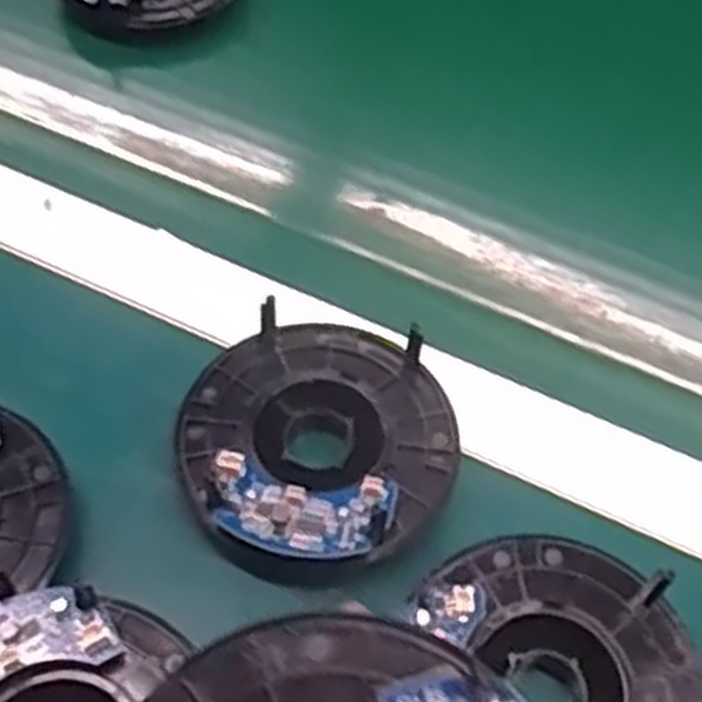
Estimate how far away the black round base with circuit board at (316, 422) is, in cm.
38.8
